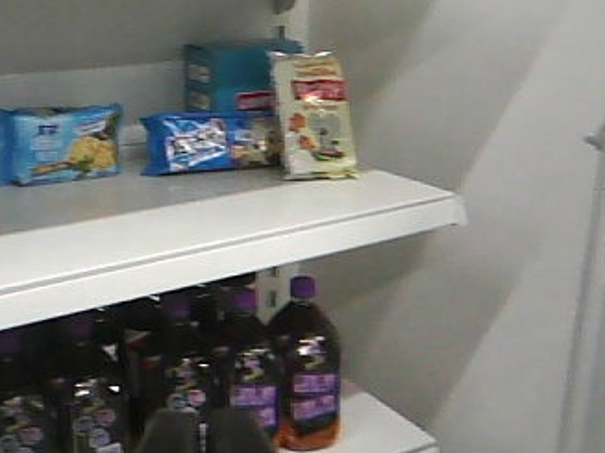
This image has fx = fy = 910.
So which is further, the spot at column 254, row 250 or the spot at column 152, row 85?
spot at column 152, row 85

What's the depth to the spot at column 365, row 50 in m? Roughly is fine. Just the number.
1.5

Estimate the camera's range to the spot at column 459, row 304. Give it in m. Roughly is fine. Just the number.
1.4

Tell me the distance from the camera to the spot at column 372, row 6. Give it in m. Roughly is fine. Just the number.
1.4

Under 0.59 m from the camera, the spot at column 494, row 167? Write 1 for yes and 0 for no.
0

What distance is the spot at column 465, row 354 from the camera at in m? Roughly is fine. Just the number.
1.4

